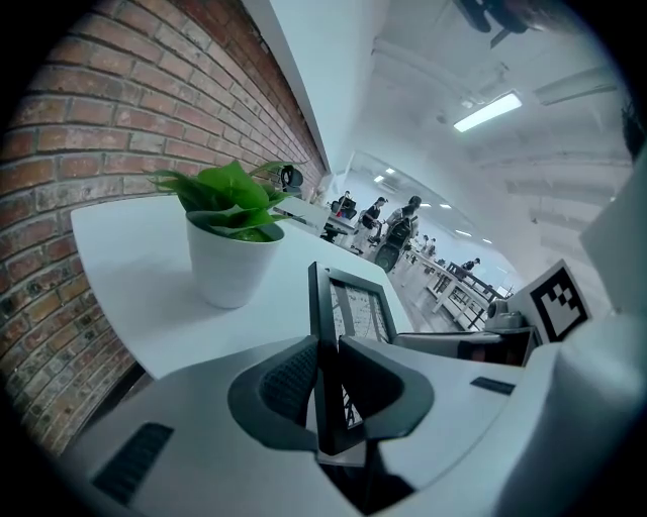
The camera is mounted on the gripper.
Please tell me the depth of the spot at (287,281) as seen from the camera. (Unit: centimetres) A rough figure will do. Just the number.
Answer: 27
Tell me how far into the scene the spot at (283,196) sits, measured from the camera. (Unit: centimetres) A rough figure will do. Just the number.
Answer: 17
Guess how far the spot at (201,310) is from the lens. (Unit: centimetres) A rough figure will do. Just the number.
Answer: 14
How far is the spot at (335,164) from me, looking through this camera (centimetres)? A rough figure will do. Just the number.
Answer: 236
Give the 3D distance separating the spot at (287,281) and the spot at (201,310). (Unit: centimetres) A rough figure will do. Just the number.
Answer: 15
If you measured straight from the spot at (283,196) to the spot at (379,357) with a ruler, what would you get (centimetres)? A rough figure will do. Just the number.
Answer: 18
the spot at (351,305) vs the spot at (379,357), which is further away
Answer: spot at (351,305)
What's the camera depth reading for the spot at (202,187) (centimetres)? A rough figure will do. Just the number.
Answer: 9
